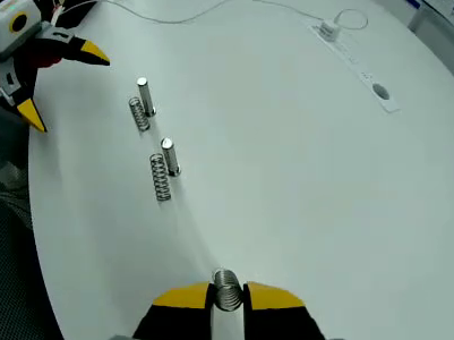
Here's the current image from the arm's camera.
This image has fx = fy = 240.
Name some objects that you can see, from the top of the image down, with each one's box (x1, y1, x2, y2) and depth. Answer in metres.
1. white power strip: [306, 20, 401, 113]; 0.425 m
2. silver metal cylinder: [137, 77, 156, 117]; 0.283 m
3. silver metal cylinder: [161, 137, 181, 177]; 0.210 m

